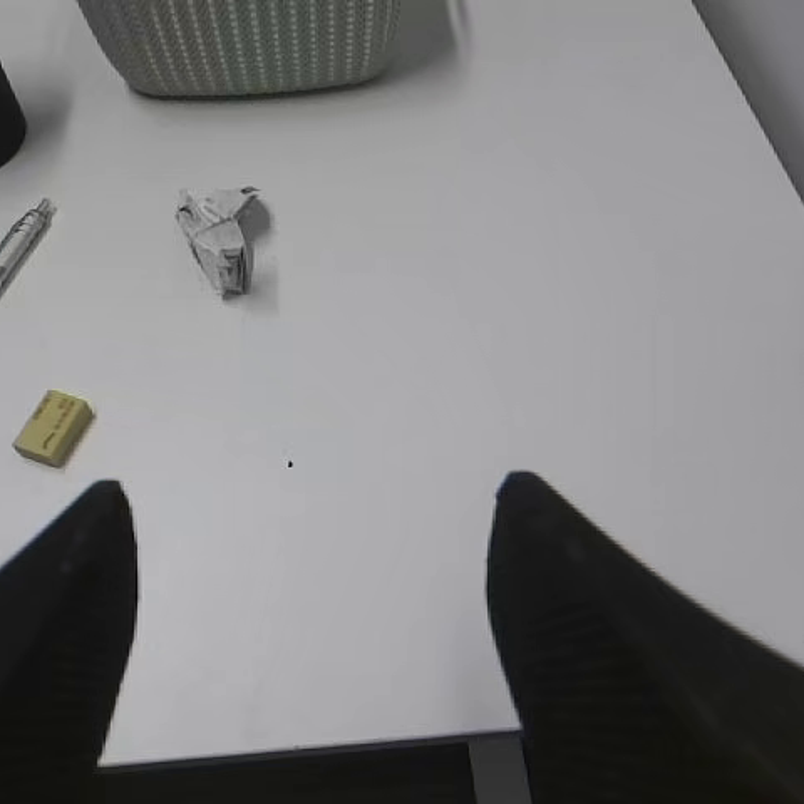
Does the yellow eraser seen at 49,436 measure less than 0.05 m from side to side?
yes

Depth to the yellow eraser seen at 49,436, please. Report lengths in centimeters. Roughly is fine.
Roughly 36 cm from the viewpoint.

